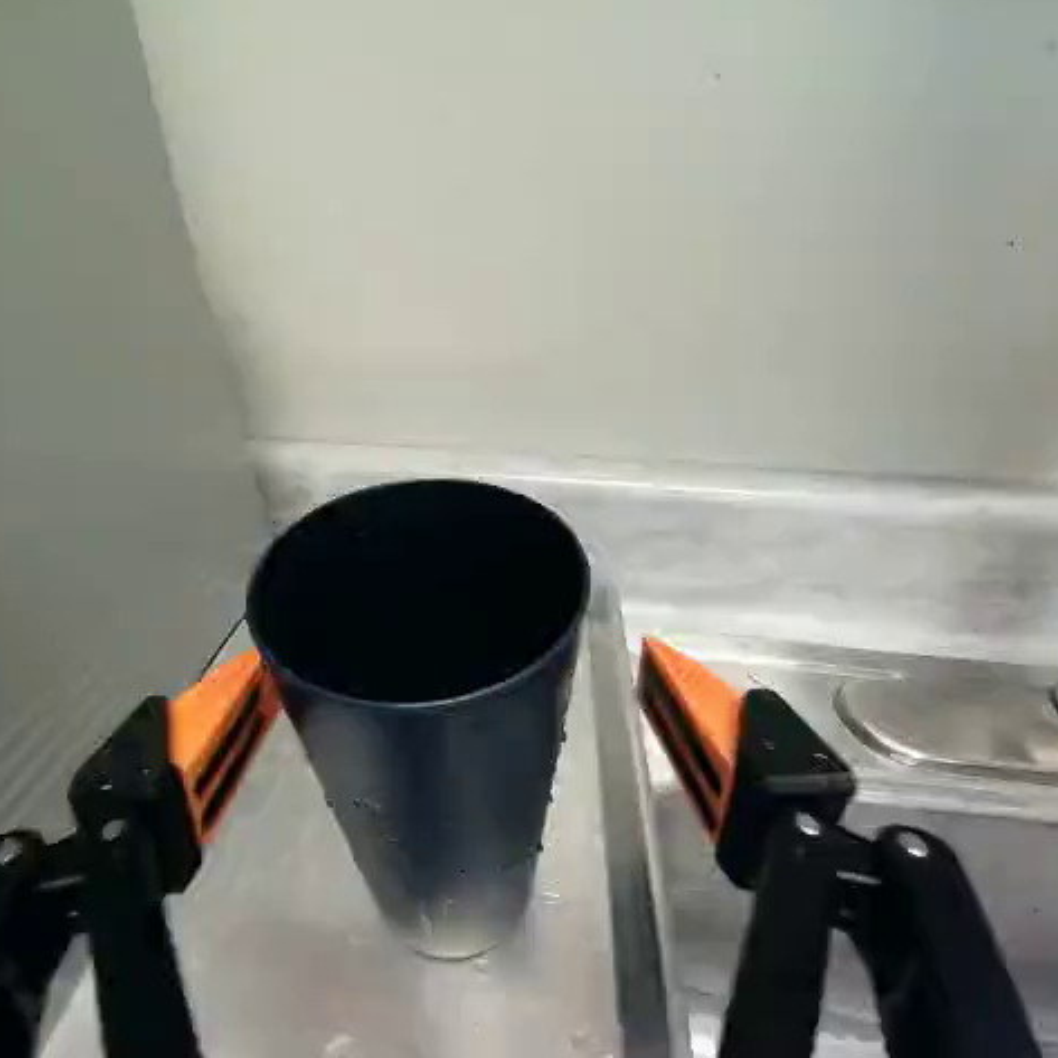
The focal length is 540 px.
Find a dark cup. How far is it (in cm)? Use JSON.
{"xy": [417, 609], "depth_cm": 19.0}
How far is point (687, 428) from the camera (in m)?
0.331
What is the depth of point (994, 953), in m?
0.085
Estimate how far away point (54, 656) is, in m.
0.203
